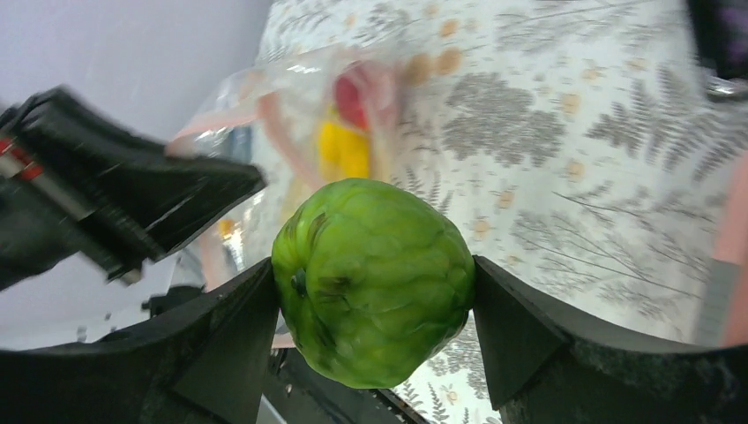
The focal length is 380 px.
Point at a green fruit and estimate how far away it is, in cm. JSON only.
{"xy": [375, 265], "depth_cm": 10.7}
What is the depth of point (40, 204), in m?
0.182
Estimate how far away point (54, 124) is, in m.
0.183
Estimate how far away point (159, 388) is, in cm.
6.5
